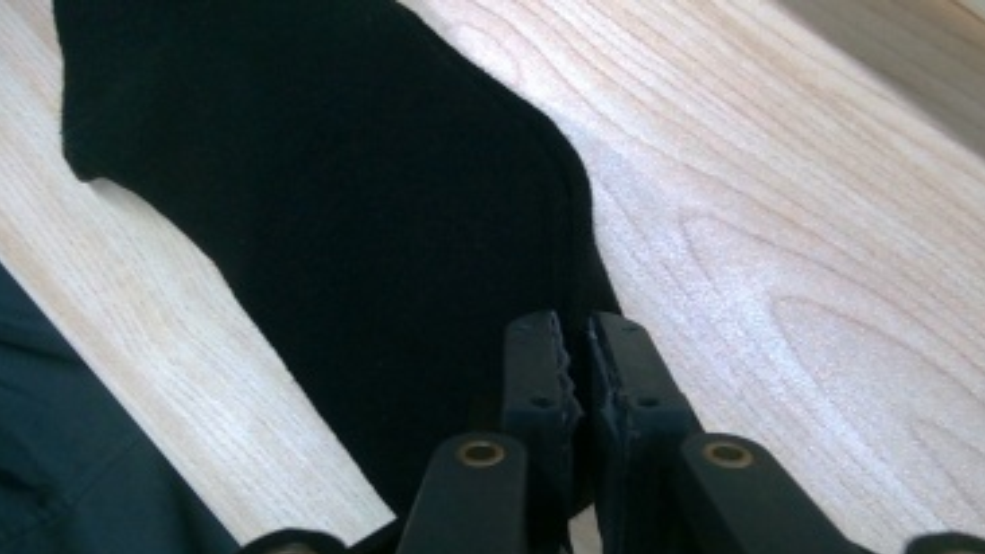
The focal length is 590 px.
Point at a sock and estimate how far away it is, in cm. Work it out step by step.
Location: (353, 200)
Opposite edges: (220, 269), (453, 48)
Span in the image = √((453 - 220)² + (269 - 48)²) = 321 px
Actual span ≈ 8.1 cm
Depth = focal length · actual span / span in the image = 590 · 8.1 / 321 = 14.9 cm
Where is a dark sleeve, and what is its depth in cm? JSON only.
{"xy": [33, 498], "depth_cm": 19.6}
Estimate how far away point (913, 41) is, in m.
0.14
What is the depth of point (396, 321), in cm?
13.7
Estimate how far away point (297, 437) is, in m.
0.15
